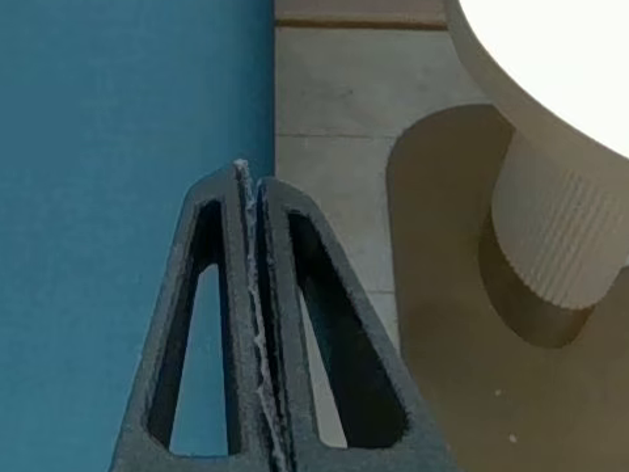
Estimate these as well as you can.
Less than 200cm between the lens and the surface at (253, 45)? Yep.
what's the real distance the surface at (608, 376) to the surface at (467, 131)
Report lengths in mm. Estimated: 485mm.
